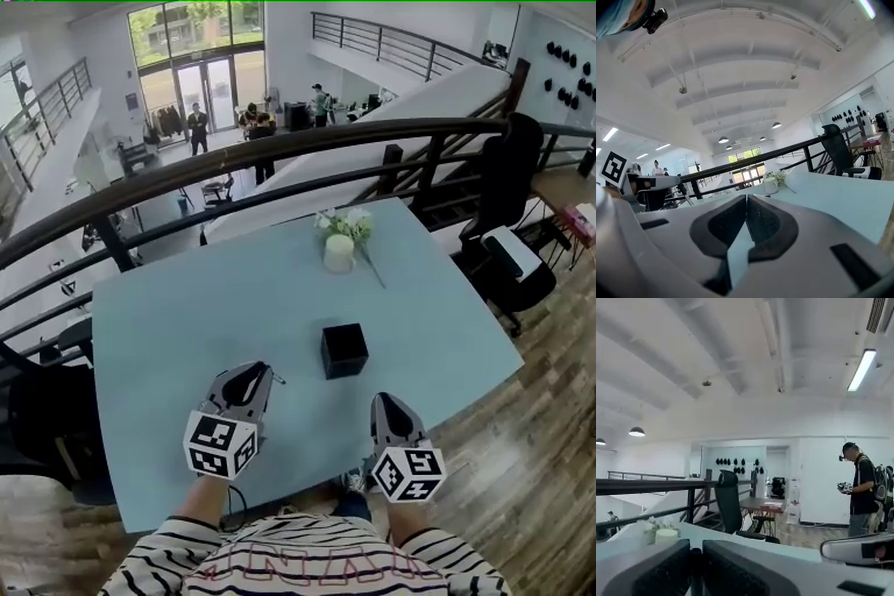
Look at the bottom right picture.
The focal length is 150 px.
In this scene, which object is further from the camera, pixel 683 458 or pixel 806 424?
pixel 683 458

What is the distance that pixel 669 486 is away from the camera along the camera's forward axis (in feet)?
3.118

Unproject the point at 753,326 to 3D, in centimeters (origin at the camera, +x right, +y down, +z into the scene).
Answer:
(29.3, -229.7, 269.3)

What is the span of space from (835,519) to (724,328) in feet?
16.110

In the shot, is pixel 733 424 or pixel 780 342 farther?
pixel 733 424

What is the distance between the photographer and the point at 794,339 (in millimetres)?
2903

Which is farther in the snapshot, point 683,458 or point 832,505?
point 683,458

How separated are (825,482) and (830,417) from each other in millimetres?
1720

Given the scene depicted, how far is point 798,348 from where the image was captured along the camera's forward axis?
3141 millimetres

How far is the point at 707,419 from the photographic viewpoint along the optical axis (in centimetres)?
531.1

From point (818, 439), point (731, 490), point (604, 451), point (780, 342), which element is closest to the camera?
point (731, 490)

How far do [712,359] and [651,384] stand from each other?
90.42 inches

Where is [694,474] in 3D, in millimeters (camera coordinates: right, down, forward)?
(-2045, 1110, 6050)

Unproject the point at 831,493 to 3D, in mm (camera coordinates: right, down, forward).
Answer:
(2240, 1105, 3838)

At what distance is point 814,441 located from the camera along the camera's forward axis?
430.8cm

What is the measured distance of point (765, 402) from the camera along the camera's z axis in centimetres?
493.7

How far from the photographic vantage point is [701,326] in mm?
2582

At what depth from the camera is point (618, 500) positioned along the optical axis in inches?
207.69

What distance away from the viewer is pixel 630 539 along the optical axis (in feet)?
1.615

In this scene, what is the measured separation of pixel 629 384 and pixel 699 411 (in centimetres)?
259.0

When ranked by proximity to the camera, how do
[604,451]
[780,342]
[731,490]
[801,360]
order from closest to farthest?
[731,490] → [780,342] → [801,360] → [604,451]

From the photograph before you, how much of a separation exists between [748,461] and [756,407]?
2373 millimetres

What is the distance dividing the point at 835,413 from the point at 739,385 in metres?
2.861
